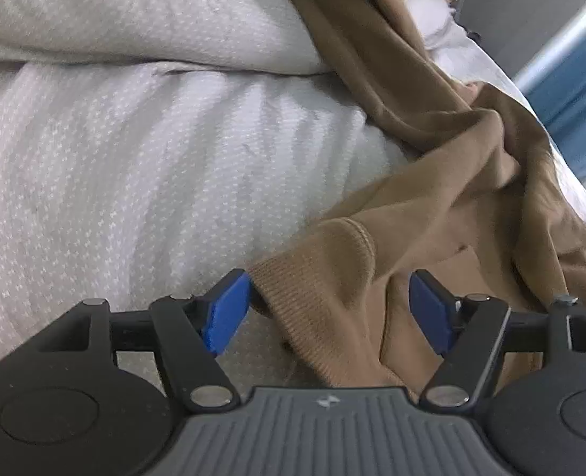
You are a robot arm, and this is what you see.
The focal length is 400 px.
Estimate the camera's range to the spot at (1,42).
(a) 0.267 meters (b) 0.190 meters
b
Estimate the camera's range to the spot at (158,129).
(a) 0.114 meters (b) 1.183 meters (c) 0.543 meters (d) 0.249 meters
d
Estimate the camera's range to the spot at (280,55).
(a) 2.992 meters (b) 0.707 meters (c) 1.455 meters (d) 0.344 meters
d
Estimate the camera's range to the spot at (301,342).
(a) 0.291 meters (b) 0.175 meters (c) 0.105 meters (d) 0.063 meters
b
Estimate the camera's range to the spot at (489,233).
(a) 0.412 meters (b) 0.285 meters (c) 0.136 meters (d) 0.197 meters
a
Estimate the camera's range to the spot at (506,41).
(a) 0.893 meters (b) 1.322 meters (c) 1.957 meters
b
